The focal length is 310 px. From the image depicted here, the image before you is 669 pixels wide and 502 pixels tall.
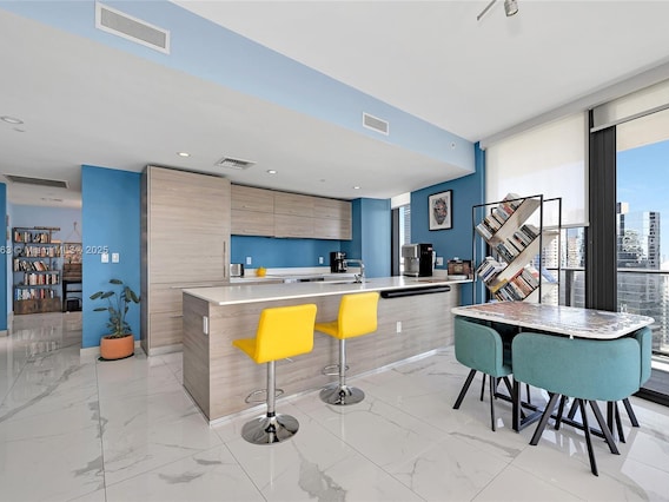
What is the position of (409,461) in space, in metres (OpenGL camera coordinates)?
(0.46, -1.30, -1.88)

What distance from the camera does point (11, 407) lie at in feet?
8.44

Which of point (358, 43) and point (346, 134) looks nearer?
point (358, 43)

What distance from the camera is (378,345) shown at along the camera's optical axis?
3.39 metres

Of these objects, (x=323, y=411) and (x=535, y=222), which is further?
(x=535, y=222)

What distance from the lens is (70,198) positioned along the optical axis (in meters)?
6.28

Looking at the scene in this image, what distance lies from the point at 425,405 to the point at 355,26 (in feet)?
9.79

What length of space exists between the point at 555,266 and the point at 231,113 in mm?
3897

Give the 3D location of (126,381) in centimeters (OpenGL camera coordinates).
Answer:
(-214, -134, -314)

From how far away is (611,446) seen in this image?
1.91 metres

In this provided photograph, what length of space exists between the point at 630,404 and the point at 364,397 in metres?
2.12

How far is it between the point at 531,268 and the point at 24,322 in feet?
29.0

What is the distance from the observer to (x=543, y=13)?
204 centimetres

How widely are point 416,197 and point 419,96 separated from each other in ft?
8.46

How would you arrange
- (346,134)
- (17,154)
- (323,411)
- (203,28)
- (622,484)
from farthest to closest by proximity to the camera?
(17,154) > (346,134) > (323,411) > (203,28) > (622,484)

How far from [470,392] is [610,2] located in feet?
10.2

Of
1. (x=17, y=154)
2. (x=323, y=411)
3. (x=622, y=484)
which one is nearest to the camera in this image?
(x=622, y=484)

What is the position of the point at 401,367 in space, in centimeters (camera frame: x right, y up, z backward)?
(77, -135, -354)

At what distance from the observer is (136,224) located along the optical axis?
432 centimetres

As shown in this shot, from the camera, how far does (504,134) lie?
3.85 metres

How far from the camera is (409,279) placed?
4149 millimetres

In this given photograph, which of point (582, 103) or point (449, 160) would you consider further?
point (449, 160)

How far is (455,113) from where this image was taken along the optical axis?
3440mm
